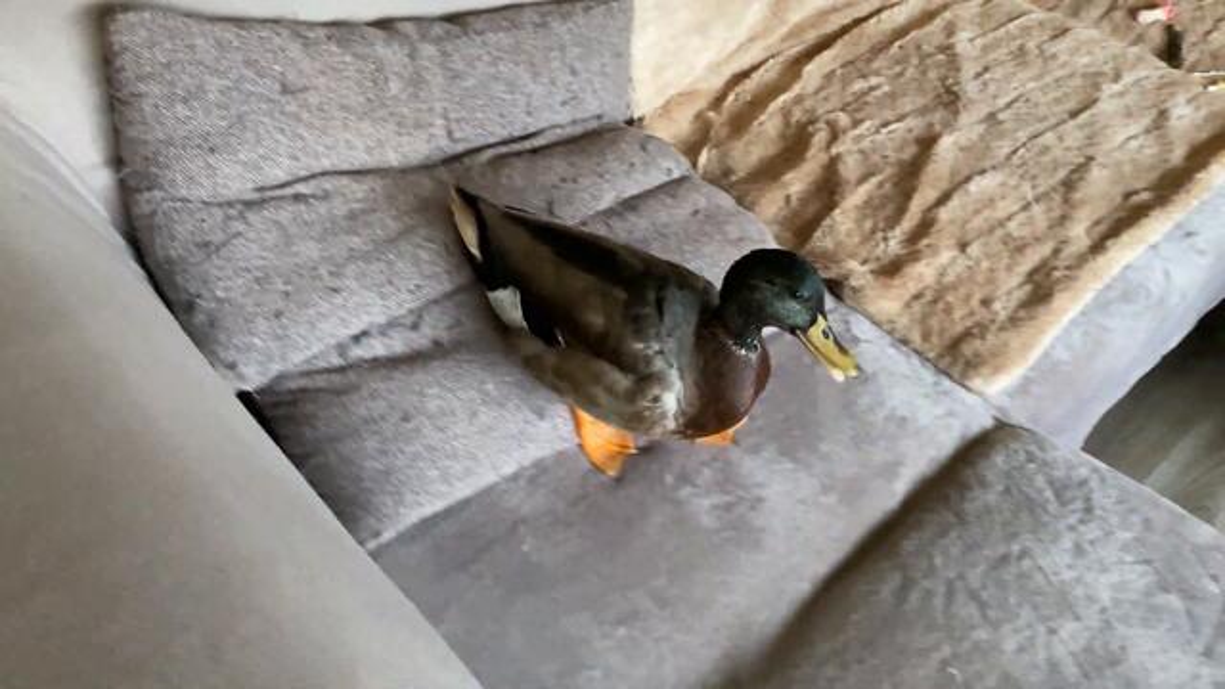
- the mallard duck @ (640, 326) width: 20 centimetres
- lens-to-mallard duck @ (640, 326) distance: 169 centimetres
